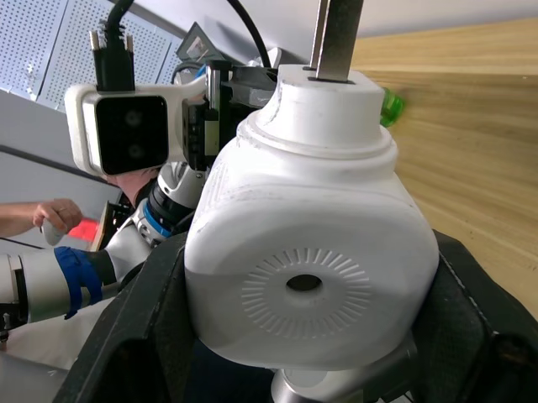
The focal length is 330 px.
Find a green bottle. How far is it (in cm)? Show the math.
Position in the image: (392, 102)
Edge pixels: (390, 125), (394, 92)
Size in pixels = sqrt((394 - 390)^2 + (125 - 92)^2) = 33 px
Actual size: about 4.0 cm
Distance from the camera = focal length * actual size / size in pixels = 330 * 4.0 / 33 = 40.0 cm
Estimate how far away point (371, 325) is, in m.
0.08
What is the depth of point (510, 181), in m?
0.28
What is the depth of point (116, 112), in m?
0.17
